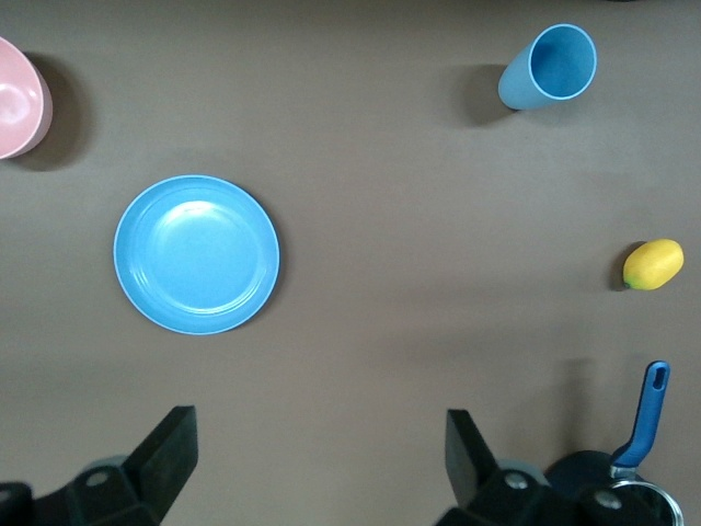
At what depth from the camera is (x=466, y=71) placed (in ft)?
1.78

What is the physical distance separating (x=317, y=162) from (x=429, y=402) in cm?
36.4

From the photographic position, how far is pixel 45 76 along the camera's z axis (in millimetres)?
494

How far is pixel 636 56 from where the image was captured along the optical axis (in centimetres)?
56.1

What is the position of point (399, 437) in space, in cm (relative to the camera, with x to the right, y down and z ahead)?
(6.5, 24.6, 60.0)

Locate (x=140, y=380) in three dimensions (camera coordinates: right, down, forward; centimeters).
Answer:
(-27.9, 15.2, 55.3)

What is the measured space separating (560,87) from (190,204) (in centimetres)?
47.4

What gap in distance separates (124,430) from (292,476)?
23.6 cm

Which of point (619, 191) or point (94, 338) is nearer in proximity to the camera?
point (94, 338)

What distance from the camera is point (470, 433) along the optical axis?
0.13 meters

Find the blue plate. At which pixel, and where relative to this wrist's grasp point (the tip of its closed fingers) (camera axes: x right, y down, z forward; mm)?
[197, 254], offset (-186, -72, 371)

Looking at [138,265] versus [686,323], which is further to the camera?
[686,323]

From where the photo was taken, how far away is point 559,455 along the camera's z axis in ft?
2.07

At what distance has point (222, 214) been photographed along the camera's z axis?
20.91 inches

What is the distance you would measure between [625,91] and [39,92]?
2.338ft

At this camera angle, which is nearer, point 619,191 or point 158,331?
point 158,331

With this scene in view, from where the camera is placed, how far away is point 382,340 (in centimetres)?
57.8

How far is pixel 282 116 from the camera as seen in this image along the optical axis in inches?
20.74
